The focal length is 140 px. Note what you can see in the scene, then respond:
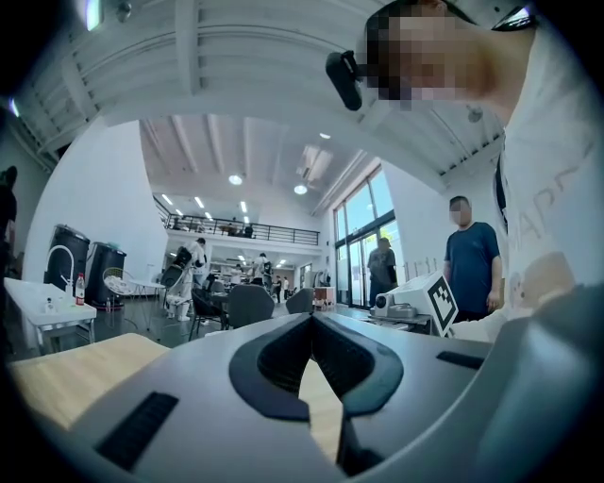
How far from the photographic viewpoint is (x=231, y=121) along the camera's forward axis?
3.60 metres

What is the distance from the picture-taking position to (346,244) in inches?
224.35

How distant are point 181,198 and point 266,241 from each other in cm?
509.7

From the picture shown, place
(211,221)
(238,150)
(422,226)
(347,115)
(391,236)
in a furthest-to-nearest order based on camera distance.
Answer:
(211,221) → (238,150) → (391,236) → (422,226) → (347,115)

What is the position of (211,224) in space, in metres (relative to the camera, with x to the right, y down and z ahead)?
(-4.223, -0.817, 5.733)

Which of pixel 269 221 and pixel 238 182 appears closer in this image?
pixel 238 182

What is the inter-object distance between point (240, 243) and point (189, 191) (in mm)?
3677

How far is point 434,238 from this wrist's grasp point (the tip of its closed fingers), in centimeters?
324.0

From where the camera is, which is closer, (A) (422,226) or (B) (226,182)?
(A) (422,226)

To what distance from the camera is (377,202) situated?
4.24 metres

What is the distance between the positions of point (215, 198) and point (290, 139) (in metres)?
4.18

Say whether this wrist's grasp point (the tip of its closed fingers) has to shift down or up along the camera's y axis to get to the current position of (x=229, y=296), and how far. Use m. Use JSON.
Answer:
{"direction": "down", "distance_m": 0.459}

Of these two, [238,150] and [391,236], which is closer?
[391,236]

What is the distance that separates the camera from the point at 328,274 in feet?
20.58

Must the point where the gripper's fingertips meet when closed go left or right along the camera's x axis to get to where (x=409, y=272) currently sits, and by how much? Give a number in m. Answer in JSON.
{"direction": "right", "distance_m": 2.243}

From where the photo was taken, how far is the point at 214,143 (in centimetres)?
421.2

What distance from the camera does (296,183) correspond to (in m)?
6.33

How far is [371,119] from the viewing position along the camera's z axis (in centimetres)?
119.7

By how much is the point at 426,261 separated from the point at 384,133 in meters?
2.42

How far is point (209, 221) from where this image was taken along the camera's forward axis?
5691 mm

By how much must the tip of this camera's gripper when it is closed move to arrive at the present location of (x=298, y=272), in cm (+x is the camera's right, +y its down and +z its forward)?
(-33.0, 136.3, 648.6)

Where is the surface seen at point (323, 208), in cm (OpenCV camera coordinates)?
(87.8, -165.2, 693.8)

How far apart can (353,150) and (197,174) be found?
690.3 centimetres

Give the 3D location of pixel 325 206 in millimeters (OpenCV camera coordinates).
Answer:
(945, -1743, 6724)

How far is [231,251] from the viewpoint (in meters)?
5.79

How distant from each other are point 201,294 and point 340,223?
5853mm

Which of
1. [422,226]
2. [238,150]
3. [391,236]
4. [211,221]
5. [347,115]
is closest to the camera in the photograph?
[347,115]
